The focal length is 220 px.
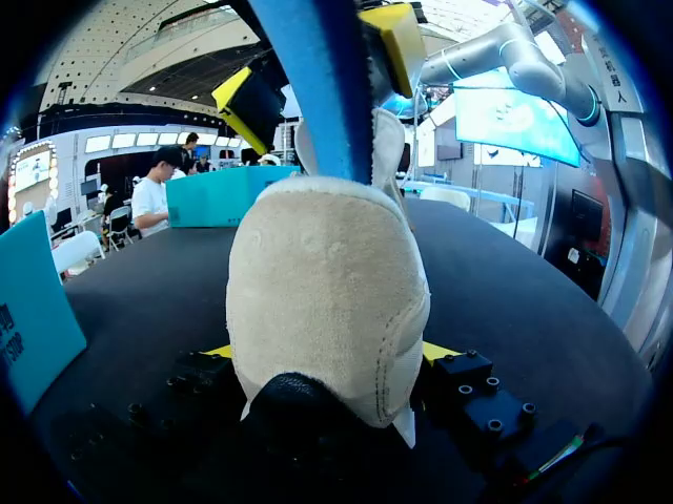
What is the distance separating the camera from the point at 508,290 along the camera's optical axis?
221mm

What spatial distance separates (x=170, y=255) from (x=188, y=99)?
8310 mm

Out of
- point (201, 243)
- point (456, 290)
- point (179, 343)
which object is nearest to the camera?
point (179, 343)

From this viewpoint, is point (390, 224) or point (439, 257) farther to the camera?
point (439, 257)

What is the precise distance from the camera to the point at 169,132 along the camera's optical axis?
4774 mm

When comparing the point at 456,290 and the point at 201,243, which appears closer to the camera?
the point at 456,290

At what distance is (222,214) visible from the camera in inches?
18.64

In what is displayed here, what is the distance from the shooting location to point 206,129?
19.206 feet

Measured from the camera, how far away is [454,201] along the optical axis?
153.3 cm

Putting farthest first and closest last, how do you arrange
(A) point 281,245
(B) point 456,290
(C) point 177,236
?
1. (C) point 177,236
2. (B) point 456,290
3. (A) point 281,245

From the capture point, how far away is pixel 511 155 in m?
2.605

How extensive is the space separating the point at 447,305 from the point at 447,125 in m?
6.526

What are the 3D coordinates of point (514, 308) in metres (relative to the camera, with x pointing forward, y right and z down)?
(0.186, 0.205, 0.058)

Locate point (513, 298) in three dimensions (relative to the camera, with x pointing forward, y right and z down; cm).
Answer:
(20.3, 21.9, 5.0)

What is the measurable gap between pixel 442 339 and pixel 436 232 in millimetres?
346

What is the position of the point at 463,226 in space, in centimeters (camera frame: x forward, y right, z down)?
(51.8, 34.3, -8.3)

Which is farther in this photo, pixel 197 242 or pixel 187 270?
pixel 197 242

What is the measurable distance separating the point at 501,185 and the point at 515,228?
2414 millimetres

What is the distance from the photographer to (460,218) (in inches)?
23.89

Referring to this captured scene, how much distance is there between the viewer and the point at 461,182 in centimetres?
460.0

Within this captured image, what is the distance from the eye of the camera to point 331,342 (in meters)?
0.054

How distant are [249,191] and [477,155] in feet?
17.207

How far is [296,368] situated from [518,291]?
30.2cm
